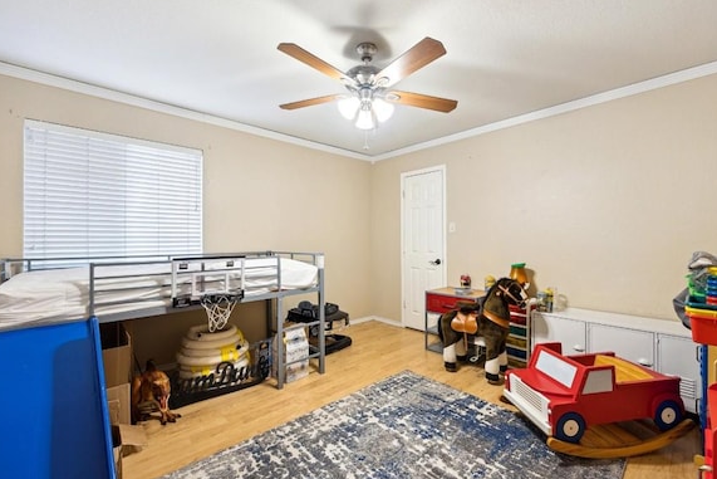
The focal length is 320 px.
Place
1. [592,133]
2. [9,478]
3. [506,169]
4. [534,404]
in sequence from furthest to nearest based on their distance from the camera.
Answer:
[506,169] > [592,133] > [534,404] > [9,478]

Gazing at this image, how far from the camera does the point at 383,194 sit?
4.69 m

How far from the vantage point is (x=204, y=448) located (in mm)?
1897

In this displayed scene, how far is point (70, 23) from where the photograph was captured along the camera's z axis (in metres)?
1.92

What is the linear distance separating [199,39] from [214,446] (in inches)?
98.4

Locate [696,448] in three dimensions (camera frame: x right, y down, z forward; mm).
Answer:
(1953, 1204, 1725)

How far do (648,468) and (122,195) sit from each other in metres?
4.10

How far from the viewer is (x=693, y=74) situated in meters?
2.29

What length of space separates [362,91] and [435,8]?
63 cm

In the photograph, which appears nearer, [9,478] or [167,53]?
[9,478]

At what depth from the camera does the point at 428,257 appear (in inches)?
163

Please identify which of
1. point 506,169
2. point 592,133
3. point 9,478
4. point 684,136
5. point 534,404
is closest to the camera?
point 9,478

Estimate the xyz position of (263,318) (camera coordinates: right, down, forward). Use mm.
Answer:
(-1062, 895, 3597)

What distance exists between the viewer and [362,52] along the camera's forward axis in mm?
2104

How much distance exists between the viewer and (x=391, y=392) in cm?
249

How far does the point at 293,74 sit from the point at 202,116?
1.33 m

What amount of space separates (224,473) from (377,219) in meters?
3.61

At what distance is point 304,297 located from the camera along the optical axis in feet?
13.4

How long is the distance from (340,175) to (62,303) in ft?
10.6

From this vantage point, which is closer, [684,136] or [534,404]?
[534,404]

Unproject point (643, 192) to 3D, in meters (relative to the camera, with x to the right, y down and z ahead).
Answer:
(2.35, -0.38, 2.53)

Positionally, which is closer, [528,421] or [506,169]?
[528,421]

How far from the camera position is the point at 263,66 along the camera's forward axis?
2355 mm
